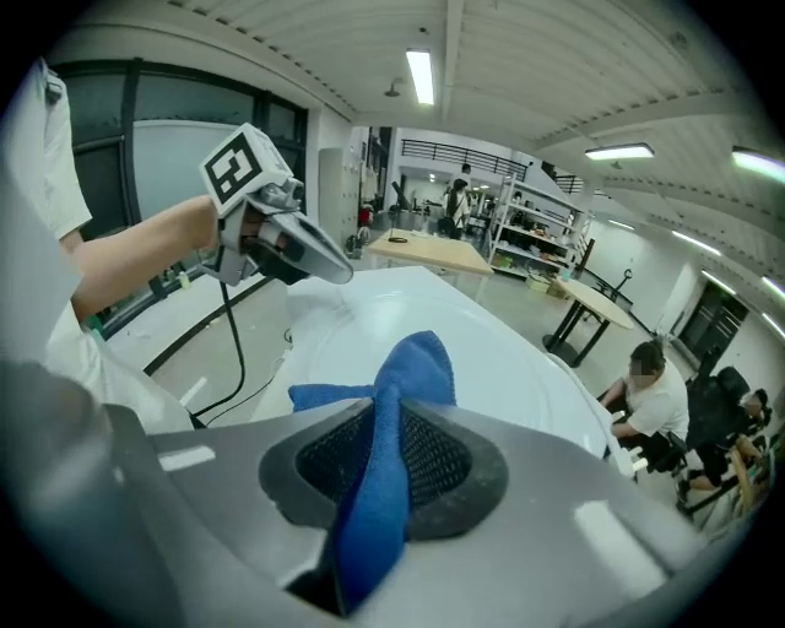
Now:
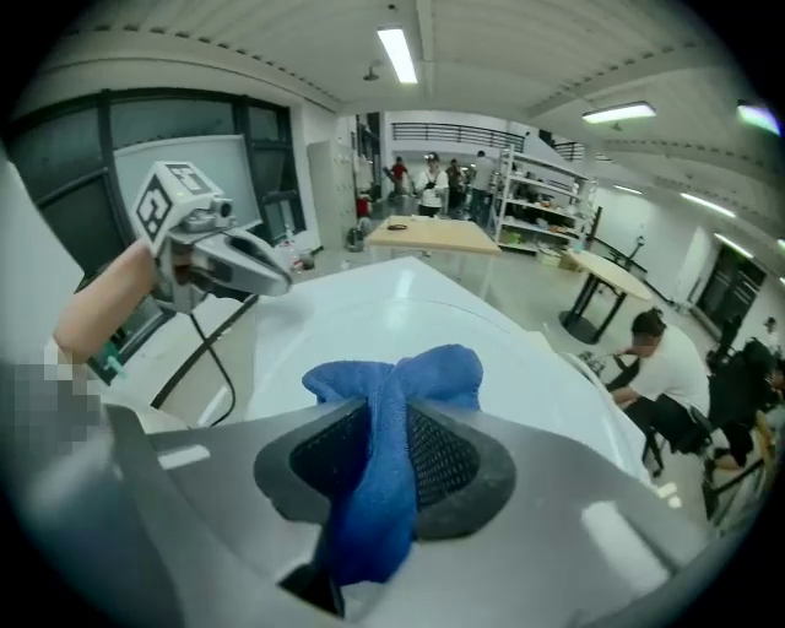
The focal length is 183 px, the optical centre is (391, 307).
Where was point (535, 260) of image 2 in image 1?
[524, 285]
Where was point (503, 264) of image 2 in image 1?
[494, 285]
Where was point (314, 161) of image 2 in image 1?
[324, 166]
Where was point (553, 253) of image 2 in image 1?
[543, 279]
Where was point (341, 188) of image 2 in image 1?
[347, 195]
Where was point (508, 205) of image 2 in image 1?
[504, 230]
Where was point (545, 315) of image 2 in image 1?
[530, 337]
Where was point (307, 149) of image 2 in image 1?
[319, 153]
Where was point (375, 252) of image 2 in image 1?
[375, 260]
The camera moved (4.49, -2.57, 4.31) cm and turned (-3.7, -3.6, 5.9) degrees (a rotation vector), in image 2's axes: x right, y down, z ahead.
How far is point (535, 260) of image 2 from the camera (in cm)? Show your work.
Match in image 1: (524, 285)
Lens distortion: too large to triangulate
Depth ≈ 297.5 cm
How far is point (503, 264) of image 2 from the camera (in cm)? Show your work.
Match in image 1: (494, 285)
Lens distortion: too large to triangulate
Depth ≈ 274.5 cm
